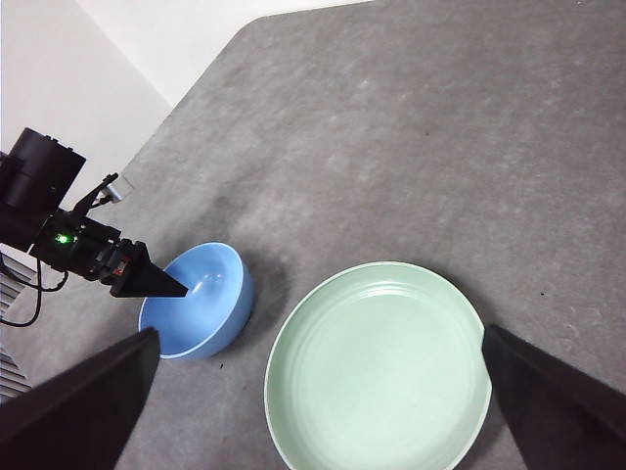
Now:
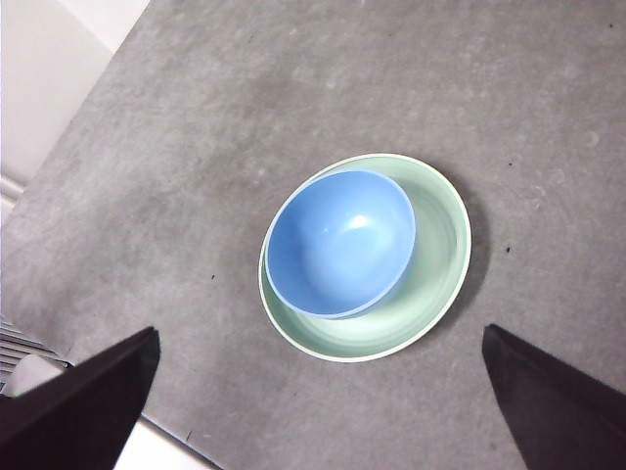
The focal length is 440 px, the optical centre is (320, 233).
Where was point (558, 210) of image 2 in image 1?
[592, 356]
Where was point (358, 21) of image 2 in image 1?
[396, 115]
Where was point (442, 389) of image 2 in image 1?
out of view
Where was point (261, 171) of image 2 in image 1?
[284, 258]
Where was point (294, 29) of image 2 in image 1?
[334, 117]
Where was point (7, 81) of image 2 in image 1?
[69, 127]
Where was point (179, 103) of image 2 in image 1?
[217, 175]
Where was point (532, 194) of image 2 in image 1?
[564, 333]
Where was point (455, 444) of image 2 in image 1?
out of view
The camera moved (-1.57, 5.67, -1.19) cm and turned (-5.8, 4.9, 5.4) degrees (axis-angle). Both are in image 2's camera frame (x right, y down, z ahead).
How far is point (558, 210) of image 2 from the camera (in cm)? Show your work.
Same point in image 1: (592, 356)
Lens distortion: small
Without the rotation = (592, 356) rotated by (5.8, -4.9, -5.4) degrees = (545, 282)
Disparity in y = 282 - 210 = 72 px
Pixels from centre = 282 - 233 = 49 px
Depth = (focal length * move down - pixels from centre * move ahead) / disparity = (440 * 5.67 - 49 * (-1.19)) / 72 = (2494.8 - (-58.31)) / 72 = 2553.11 / 72 = 35.5 cm
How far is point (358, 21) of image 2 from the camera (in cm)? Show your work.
Same point in image 1: (396, 115)
Lens distortion: small
Without the rotation = (396, 115) rotated by (5.8, -4.9, -5.4) degrees = (346, 62)
Disparity in y = 62 - 21 = 41 px
Pixels from centre = 62 - 233 = -171 px
Depth = (focal length * move down - pixels from centre * move ahead) / disparity = (440 * 5.67 - (-171) * (-1.19)) / 41 = (2494.8 - 203.49) / 41 = 2291.31 / 41 = 55.9 cm
